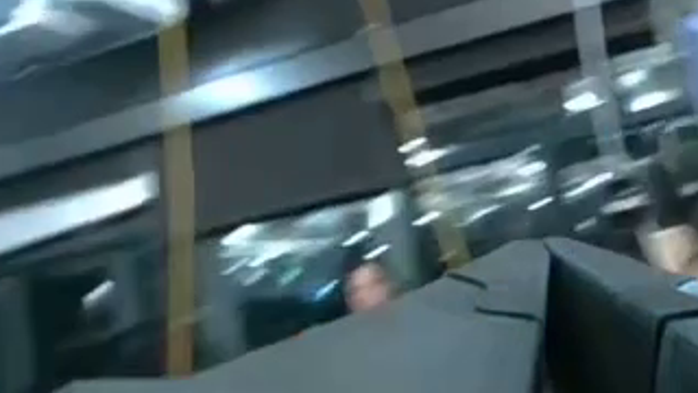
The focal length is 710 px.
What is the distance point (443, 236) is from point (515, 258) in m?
2.637

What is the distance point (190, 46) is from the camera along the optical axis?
3.075 meters

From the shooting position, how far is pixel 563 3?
2462mm

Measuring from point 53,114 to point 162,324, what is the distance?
41.35 inches

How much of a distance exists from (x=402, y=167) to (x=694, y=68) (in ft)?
5.855

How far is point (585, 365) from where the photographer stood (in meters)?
0.075

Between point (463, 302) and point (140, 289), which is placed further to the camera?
point (140, 289)

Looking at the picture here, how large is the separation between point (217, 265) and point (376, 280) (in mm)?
692

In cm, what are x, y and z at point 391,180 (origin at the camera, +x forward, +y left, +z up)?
(271.2, -17.0, 6.4)

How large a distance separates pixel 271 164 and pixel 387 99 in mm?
541

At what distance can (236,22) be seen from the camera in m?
2.997

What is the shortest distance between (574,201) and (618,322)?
256.9 cm

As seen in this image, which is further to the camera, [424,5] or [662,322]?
[424,5]

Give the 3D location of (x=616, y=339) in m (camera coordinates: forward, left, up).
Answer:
(0.067, -0.026, -0.014)

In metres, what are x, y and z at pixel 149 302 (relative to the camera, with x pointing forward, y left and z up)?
(3.090, 0.787, -0.423)

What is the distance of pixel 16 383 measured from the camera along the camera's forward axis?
3.319 meters

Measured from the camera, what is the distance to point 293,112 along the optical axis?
2.884 metres

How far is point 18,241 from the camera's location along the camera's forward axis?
334.8 centimetres

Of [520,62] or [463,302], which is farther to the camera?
[520,62]

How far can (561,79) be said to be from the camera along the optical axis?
99.75 inches

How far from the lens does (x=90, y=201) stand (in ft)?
10.574
